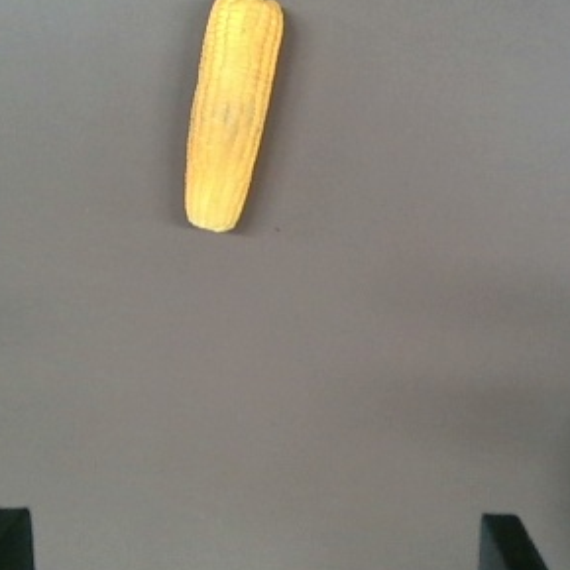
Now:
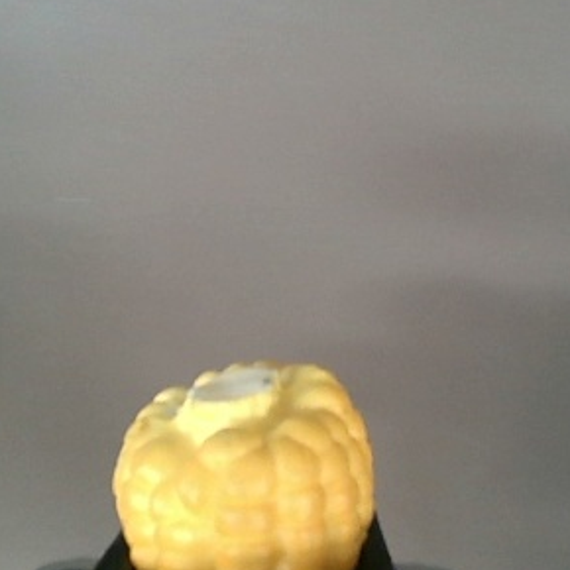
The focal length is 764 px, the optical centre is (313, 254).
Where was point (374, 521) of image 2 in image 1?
on the gripper
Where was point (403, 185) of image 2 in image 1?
out of view
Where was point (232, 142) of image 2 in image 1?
out of view
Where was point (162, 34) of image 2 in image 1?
out of view
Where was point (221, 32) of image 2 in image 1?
out of view
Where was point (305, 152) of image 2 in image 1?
out of view
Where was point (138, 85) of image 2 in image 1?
out of view
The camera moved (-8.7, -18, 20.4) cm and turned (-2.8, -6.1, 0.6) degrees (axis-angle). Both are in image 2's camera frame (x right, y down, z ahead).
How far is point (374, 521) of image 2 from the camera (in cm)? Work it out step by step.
In image 1: it moves with the camera, so can't triangulate
Depth ≈ 13.5 cm
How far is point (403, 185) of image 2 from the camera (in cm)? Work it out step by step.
In image 1: out of view, so can't triangulate
Depth ≈ 29.8 cm
